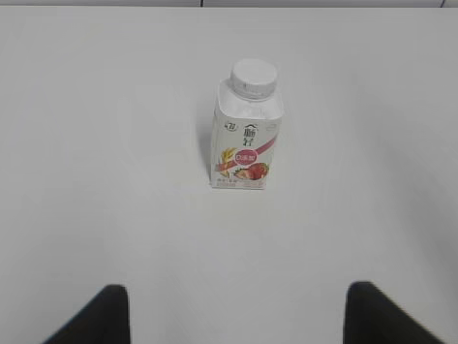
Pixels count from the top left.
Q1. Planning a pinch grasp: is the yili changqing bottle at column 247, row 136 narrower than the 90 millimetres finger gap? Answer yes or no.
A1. Yes.

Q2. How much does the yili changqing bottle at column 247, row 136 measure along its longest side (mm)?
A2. Best guess, 124 millimetres.

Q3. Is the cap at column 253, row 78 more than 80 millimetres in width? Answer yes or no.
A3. No.

